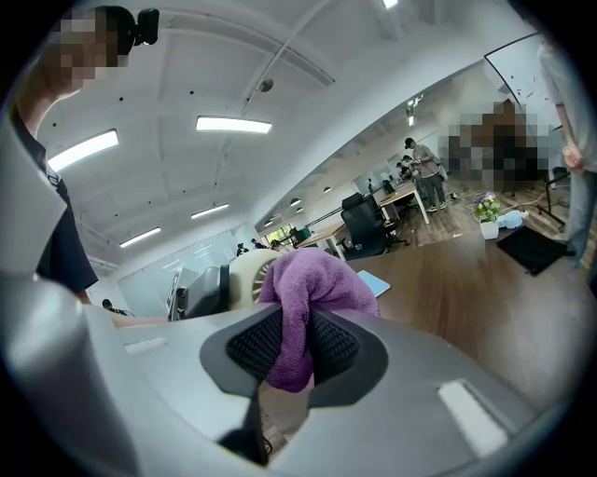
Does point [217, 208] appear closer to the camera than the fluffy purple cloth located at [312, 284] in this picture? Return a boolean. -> False
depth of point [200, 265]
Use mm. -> 4192 mm.
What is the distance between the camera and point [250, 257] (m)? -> 0.13 m.
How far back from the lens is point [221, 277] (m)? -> 0.09 m.
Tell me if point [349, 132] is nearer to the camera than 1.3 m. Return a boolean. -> False
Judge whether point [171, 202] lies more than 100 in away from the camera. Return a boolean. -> True
